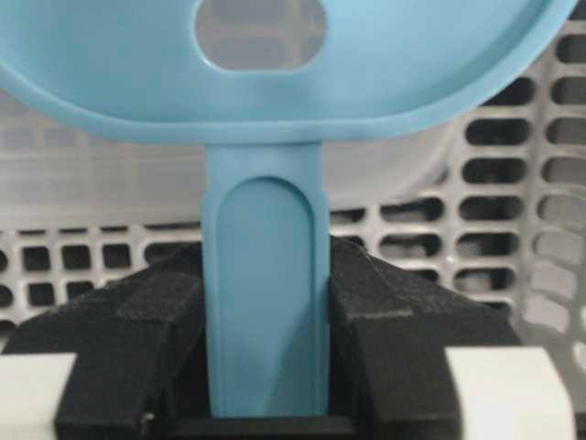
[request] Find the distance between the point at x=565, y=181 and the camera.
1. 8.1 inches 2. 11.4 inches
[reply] 1
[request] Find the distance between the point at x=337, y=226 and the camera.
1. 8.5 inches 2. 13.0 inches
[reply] 1
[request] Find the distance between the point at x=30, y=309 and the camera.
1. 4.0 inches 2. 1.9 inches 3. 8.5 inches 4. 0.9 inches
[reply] 3
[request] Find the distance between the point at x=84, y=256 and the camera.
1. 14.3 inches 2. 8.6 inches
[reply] 2
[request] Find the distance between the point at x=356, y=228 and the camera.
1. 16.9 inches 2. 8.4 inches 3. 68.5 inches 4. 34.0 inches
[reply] 2
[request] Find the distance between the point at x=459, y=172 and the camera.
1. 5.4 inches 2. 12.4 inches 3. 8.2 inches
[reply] 3
